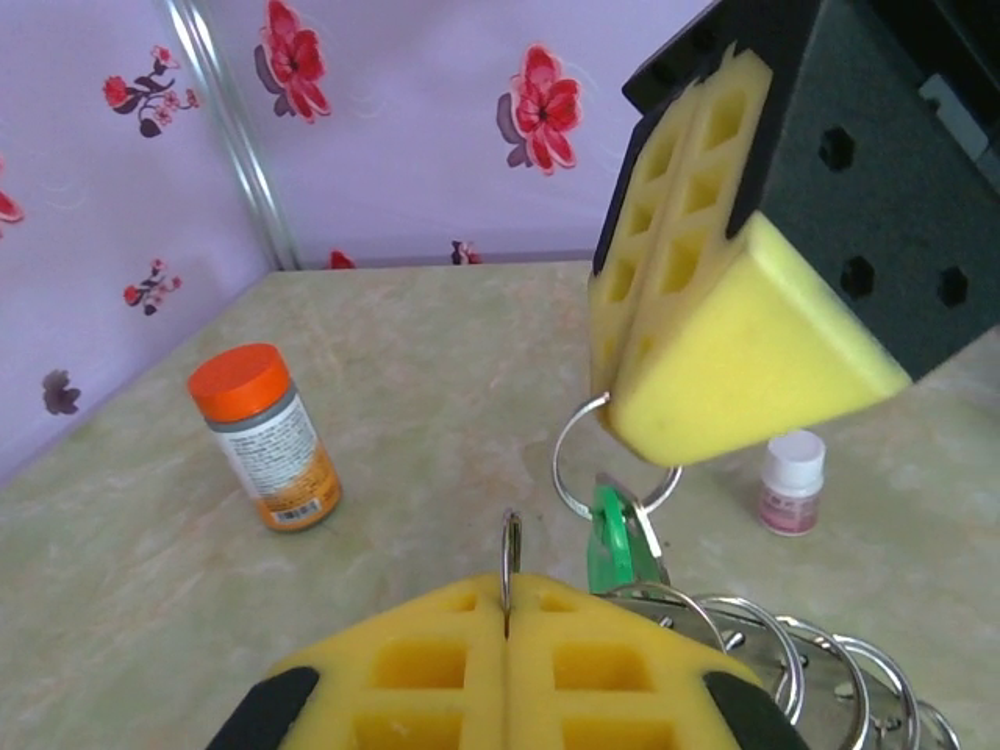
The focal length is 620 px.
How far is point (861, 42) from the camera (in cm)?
8.2
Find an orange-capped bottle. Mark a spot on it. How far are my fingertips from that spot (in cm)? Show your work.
Where the fingertips would meet: at (507, 566), depth ≈ 9.5 cm
Orange-capped bottle: at (244, 391), depth ≈ 32.3 cm
Ahead = object depth - fingertip depth = 32.3 - 9.5 = 22.8 cm
Right of the fingertips ≈ -13.6 cm
Down from the fingertips ≈ -2.1 cm
Distance = √(ahead² + right² + down²) = √(22.8² + (-13.6)² + (-2.1)²) = 26.6 cm
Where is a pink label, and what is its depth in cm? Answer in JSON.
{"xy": [783, 514], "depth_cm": 30.5}
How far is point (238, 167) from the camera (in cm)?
72.0
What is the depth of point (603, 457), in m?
0.386
